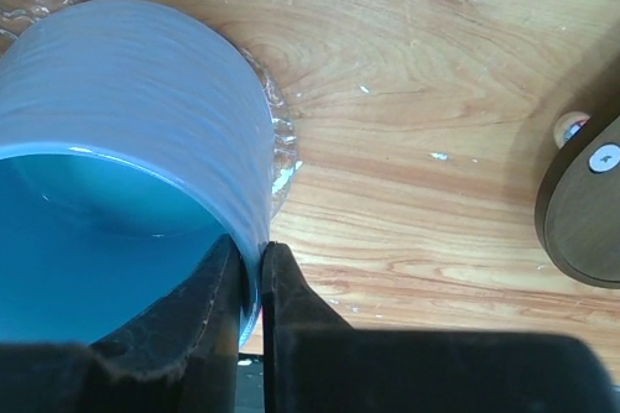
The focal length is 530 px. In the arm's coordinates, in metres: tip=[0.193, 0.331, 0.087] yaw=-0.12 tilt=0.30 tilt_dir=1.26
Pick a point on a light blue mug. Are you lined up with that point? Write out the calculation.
Light blue mug: pixel (4, 267)
Going straight down, the gripper lands at: (250, 128)
Gap right in the image ≈ -0.078 m
Gap up in the image ≈ -0.013 m
Image right, in the arm's axes = (cos(yaw), sin(yaw)) = (cos(-0.12), sin(-0.12)) = (0.993, -0.120)
Image up, in the arm's axes = (-sin(yaw), cos(yaw)) = (0.120, 0.993)
Move = gap right × image right + gap up × image up = -0.078 × (0.993, -0.120) + (-0.013) × (0.120, 0.993) = (-0.079, -0.004) m
Target = tip + move = (0.193, 0.331) + (-0.079, -0.004) = (0.114, 0.327) m
Length of the move = √((-0.079)² + (-0.004)²) = 0.079 m
Lined up (within 0.02 m)? 0.079 ≥ 0.02, so no
